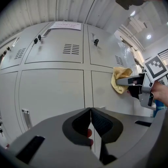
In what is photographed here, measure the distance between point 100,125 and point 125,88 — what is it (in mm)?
176

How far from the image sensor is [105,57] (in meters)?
0.223

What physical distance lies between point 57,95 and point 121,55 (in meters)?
0.441

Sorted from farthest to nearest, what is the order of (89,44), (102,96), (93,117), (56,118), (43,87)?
(89,44) > (102,96) > (43,87) > (93,117) > (56,118)

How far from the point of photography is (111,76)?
0.685 feet

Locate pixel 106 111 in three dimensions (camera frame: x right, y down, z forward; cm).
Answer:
(4.2, 5.4, 8.4)

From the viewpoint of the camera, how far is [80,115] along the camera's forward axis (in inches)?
2.85

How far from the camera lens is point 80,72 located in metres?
0.178

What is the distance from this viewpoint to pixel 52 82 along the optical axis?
0.150 metres

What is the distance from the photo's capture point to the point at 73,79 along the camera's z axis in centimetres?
16.8

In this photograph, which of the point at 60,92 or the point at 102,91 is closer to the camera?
the point at 60,92

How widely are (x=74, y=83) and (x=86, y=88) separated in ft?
0.146

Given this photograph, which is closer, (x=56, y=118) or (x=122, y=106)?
(x=56, y=118)

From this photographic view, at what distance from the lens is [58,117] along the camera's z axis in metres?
0.065

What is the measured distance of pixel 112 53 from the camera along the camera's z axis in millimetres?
248

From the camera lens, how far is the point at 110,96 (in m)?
0.189

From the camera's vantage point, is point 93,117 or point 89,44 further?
point 89,44

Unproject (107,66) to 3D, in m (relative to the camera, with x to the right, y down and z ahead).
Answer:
(0.114, -0.086, 0.215)

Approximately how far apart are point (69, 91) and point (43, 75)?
104mm

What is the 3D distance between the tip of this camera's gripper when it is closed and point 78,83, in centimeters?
9.2

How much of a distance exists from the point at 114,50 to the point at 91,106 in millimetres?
369

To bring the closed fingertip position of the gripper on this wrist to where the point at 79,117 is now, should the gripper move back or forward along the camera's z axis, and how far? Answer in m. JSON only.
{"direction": "back", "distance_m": 0.040}

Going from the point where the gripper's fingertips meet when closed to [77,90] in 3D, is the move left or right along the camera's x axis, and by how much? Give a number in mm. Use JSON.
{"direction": "left", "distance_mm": 42}

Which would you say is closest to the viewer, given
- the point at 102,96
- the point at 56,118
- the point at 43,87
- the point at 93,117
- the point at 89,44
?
the point at 56,118

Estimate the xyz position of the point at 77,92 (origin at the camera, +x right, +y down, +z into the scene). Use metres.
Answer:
(-0.021, 0.027, 0.163)

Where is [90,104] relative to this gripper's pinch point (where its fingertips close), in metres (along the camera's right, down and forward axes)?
(0.002, 0.019, 0.057)

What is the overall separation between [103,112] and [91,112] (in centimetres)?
2.6
